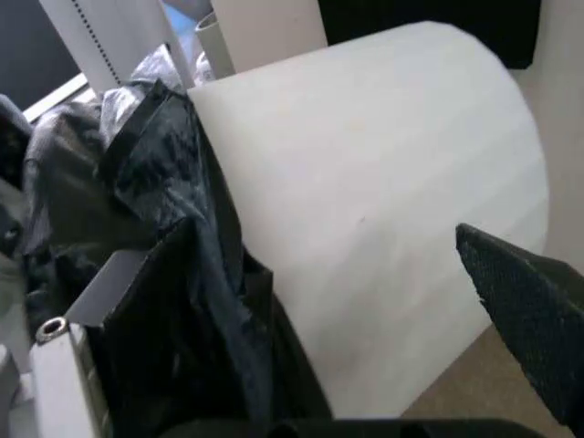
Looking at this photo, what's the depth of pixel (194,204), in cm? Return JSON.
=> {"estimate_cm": 12.0}
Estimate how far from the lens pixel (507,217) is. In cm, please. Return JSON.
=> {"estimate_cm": 17.5}
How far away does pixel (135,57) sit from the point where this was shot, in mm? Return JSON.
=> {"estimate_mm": 1471}
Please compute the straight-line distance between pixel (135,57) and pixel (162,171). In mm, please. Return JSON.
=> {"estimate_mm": 1636}
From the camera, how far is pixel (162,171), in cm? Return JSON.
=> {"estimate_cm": 12.7}
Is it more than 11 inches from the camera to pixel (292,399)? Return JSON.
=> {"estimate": false}
